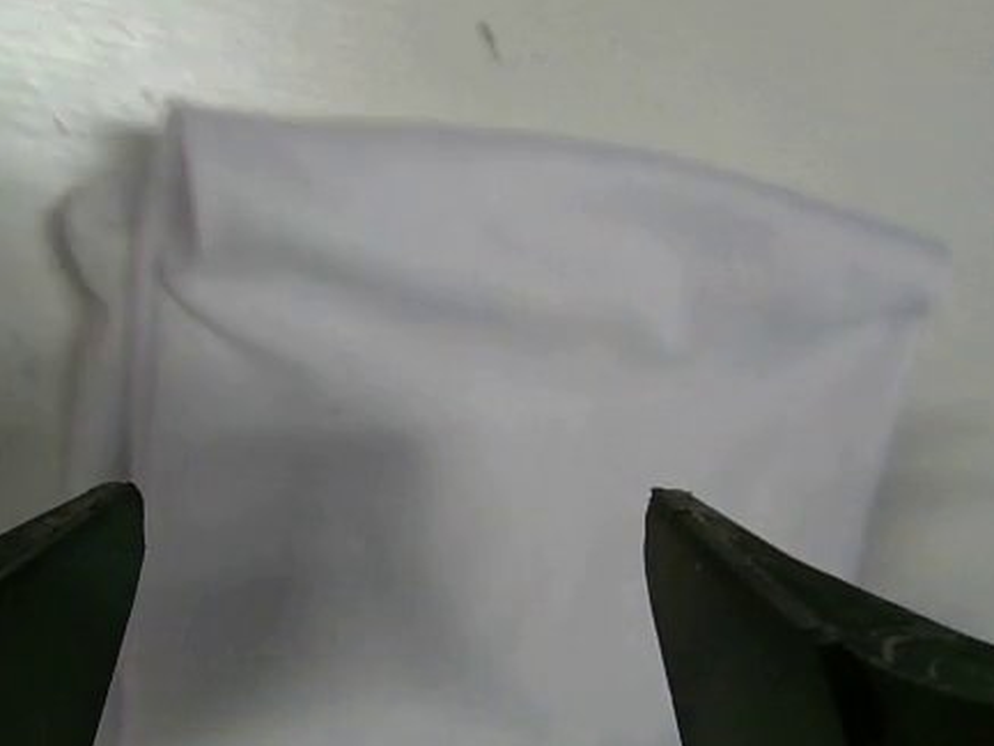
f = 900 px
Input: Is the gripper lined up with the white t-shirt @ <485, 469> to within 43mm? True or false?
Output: False
